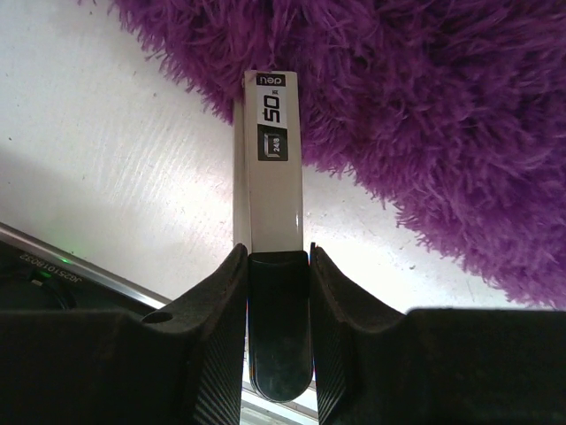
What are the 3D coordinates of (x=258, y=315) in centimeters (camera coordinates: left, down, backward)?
(1.0, 4.1, -13.7)

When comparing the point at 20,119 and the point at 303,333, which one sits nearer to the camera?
the point at 303,333

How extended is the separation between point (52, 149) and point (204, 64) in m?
0.132

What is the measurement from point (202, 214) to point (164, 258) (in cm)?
4.7

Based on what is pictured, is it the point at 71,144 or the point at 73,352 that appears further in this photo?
the point at 71,144

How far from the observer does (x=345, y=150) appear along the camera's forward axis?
181mm

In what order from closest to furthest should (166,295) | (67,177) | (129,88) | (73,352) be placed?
(73,352) → (129,88) → (67,177) → (166,295)

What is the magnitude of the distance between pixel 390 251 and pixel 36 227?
25.5 centimetres

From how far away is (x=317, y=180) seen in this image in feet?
0.764

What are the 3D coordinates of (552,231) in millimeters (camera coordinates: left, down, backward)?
(-129, 9, -165)

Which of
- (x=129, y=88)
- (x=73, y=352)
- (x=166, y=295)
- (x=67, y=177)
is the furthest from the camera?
(x=166, y=295)

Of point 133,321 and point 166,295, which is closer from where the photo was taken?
point 133,321

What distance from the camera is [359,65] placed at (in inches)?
6.14

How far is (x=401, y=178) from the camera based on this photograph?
17.5 centimetres

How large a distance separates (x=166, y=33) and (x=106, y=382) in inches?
6.76

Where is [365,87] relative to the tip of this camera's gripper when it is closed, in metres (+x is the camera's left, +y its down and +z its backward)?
(-0.040, -0.075, -0.010)

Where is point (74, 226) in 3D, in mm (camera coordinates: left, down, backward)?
(149, 10, -246)

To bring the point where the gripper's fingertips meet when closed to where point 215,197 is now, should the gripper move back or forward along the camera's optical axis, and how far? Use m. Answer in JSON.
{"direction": "forward", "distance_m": 0.089}

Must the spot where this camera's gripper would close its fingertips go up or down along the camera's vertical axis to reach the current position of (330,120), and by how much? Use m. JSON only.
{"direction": "up", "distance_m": 0.064}

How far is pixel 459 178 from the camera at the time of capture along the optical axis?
0.532 ft

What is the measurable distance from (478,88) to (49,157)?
0.251m

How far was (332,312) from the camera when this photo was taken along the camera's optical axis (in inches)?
3.08

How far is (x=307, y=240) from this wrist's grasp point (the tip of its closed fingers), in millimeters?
101

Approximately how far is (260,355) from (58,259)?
19.6 centimetres

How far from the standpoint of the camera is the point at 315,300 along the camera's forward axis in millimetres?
112

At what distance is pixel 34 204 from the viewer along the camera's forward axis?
0.789 feet

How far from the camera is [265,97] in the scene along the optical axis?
14.8cm
